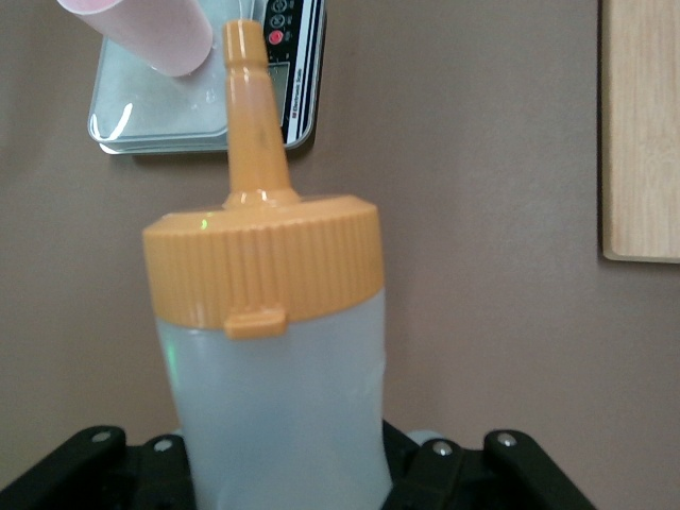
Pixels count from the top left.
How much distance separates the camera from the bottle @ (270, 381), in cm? 7.7 centimeters
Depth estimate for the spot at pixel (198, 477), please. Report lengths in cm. 9.2 centimeters
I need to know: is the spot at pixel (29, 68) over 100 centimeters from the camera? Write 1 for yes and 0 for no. 0
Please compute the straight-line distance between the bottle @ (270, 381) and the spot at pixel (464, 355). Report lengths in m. 0.223 meters
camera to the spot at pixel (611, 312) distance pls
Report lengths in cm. 25.5 centimeters
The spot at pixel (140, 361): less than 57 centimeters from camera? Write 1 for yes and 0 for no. 1
